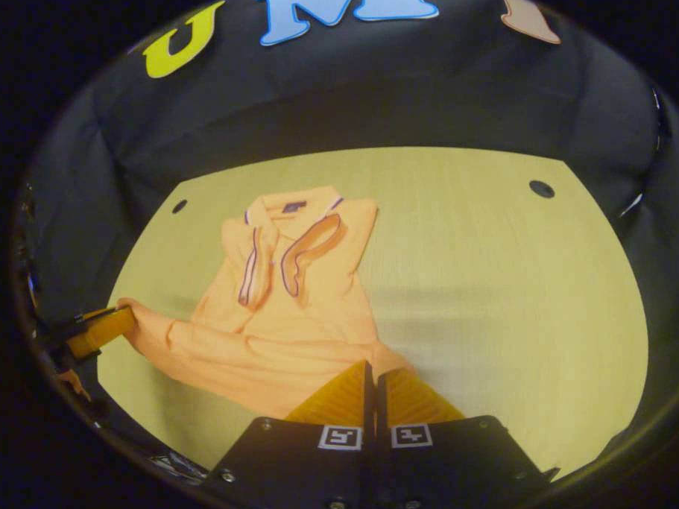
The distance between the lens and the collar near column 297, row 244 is 0.31 m.
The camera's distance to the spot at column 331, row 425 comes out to 0.07 m.
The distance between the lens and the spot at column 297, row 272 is 0.29 m.
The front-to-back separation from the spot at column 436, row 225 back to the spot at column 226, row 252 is 0.05 m.
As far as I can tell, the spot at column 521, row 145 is 0.38 m from the camera.
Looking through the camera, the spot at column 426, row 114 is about 0.40 m away.
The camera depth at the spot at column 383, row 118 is 0.44 m.
